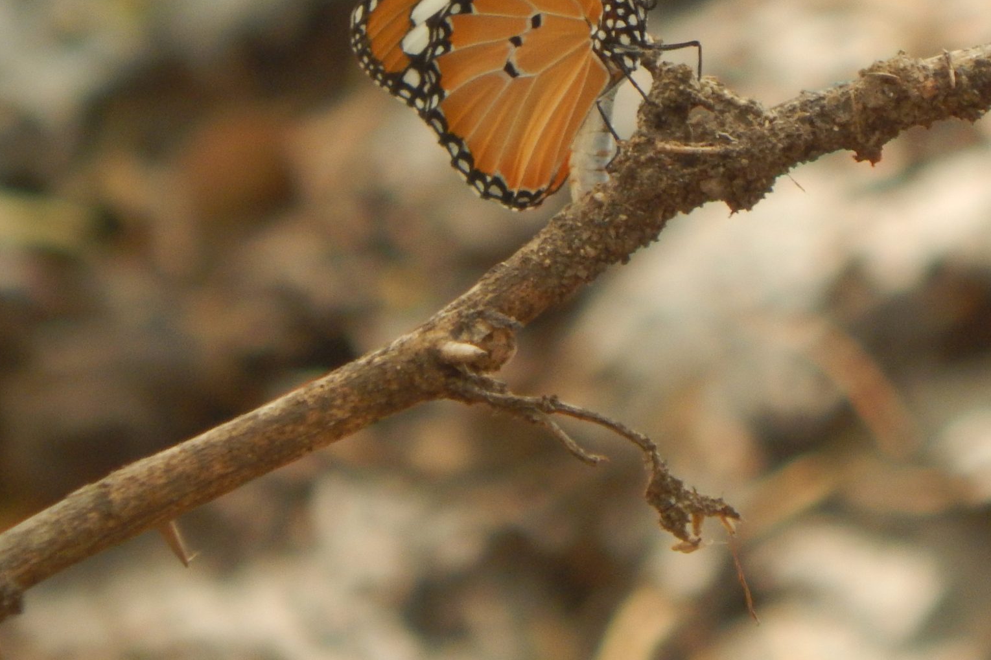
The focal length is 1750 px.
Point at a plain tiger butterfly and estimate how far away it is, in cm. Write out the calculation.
Position in the image: (509, 64)
Edge pixels: (354, 51), (695, 45)
Span in the image = sqrt((695 - 354)^2 + (51 - 45)^2) = 341 px
Real span ≈ 3.9 cm
Distance from the camera = focal length * real span / span in the image = 1750 * 3.9 / 341 = 20.0 cm
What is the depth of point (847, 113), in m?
0.134
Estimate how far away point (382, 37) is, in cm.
21.4
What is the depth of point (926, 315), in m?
0.284
